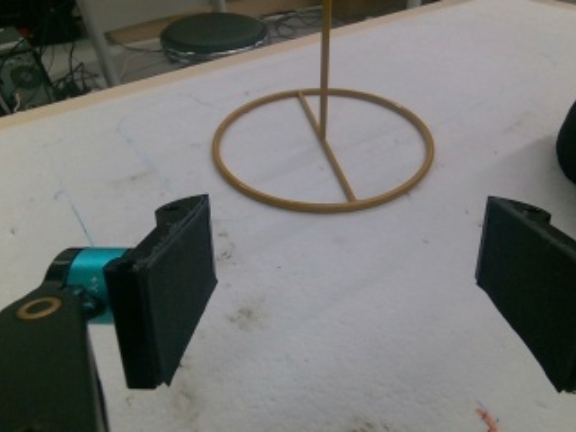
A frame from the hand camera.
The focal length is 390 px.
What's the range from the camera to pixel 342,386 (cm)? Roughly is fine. Maybe 16 cm.
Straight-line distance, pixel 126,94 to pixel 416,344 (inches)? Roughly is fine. 13 in or so.
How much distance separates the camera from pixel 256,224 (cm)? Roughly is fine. Roughly 23 cm.
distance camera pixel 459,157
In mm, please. 270 mm or so.
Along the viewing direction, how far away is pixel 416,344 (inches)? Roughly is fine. About 7 in from the camera.
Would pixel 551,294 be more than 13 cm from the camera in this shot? no
